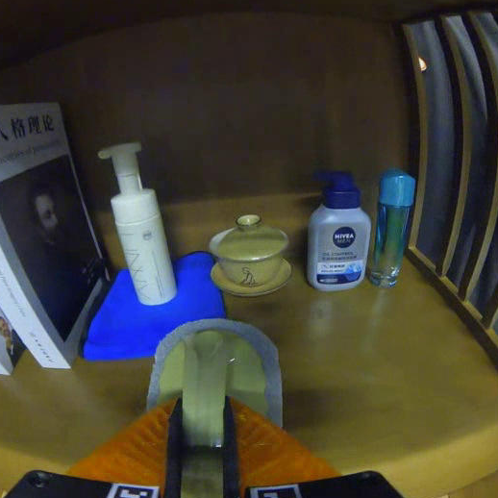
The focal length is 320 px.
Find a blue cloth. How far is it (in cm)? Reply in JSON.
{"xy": [128, 329], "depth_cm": 27.8}
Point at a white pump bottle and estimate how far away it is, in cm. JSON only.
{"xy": [136, 211], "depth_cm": 27.0}
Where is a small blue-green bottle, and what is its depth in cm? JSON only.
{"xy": [397, 185], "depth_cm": 23.8}
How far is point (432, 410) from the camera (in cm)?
16.9
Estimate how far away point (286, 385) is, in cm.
22.5
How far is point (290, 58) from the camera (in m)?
0.26
